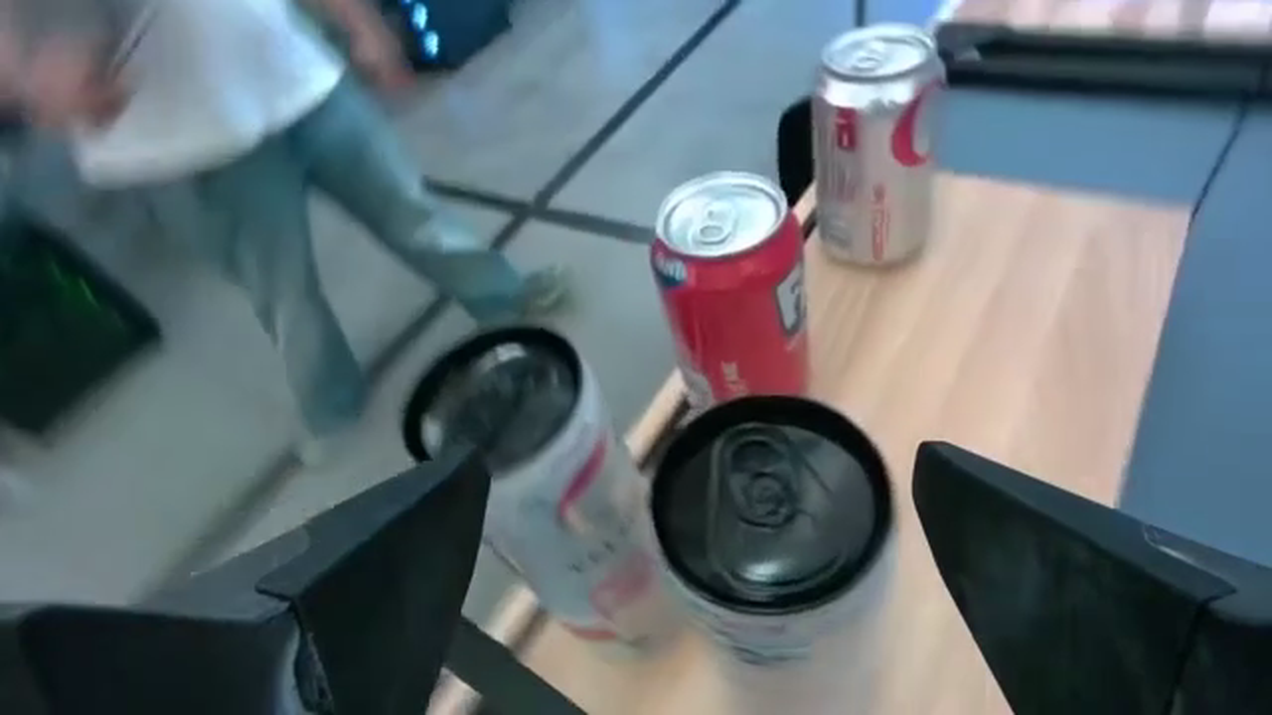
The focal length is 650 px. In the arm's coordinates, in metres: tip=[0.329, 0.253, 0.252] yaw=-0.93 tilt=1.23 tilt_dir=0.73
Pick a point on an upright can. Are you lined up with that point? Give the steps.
Upright can: at (766, 525)
Where the gripper would land if lowered straight down: (737, 590)
Error right in the image ≈ 0.008 m
Error up in the image ≈ 0.013 m
Image right, in the arm's axes = (cos(yaw), sin(yaw)) = (cos(-0.93), sin(-0.93)) = (0.598, -0.802)
Image up, in the arm's axes = (-sin(yaw), cos(yaw)) = (0.802, 0.598)
Move = error right * image right + error up * image up = 0.008 * (0.598, -0.802) + 0.013 * (0.802, 0.598) = (0.015, 0.001) m
Goal = tip + move = (0.329, 0.253) + (0.015, 0.001) = (0.344, 0.254) m
Length of the move = sqrt(0.015^2 + 0.001^2) = 0.015 m
Lined up (within 0.02 m)? 0.015 < 0.02, so yes
